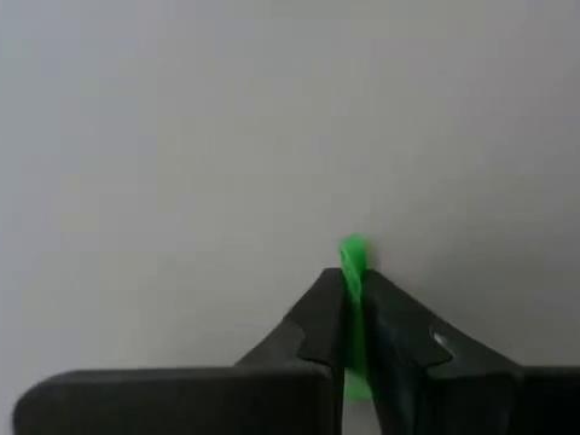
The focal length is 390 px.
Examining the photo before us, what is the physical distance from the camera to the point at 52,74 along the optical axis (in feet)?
0.472

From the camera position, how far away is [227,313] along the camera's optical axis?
0.375ft

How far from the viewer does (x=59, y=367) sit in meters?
0.123

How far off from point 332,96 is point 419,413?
0.091 meters

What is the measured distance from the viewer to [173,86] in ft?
0.433

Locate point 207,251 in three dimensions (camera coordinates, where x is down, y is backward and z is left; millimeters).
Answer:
(10, -119, 25)

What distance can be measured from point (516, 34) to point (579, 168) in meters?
0.043

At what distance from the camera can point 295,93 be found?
0.400ft

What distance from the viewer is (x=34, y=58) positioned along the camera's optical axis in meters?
0.147

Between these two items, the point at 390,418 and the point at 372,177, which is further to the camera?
the point at 372,177

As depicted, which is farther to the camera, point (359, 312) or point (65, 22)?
point (65, 22)

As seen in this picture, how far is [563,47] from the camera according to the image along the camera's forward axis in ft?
0.348

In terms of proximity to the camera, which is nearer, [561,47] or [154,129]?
[561,47]

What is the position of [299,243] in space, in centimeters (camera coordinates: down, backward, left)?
(0.8, -11.3, -0.3)

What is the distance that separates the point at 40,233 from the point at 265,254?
77 mm

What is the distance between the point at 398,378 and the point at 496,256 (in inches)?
2.03

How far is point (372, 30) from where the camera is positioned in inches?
4.72

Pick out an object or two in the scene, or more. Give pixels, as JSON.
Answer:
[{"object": "green rubber band", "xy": [353, 259]}]
